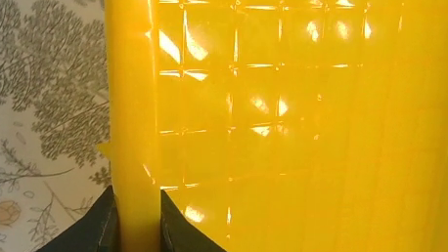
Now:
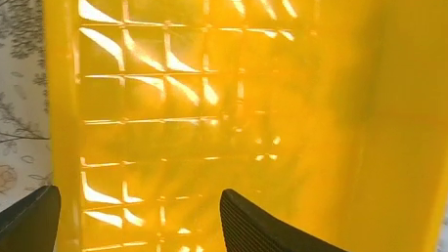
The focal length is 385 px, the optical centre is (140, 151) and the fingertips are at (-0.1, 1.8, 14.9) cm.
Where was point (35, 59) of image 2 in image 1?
[32, 110]
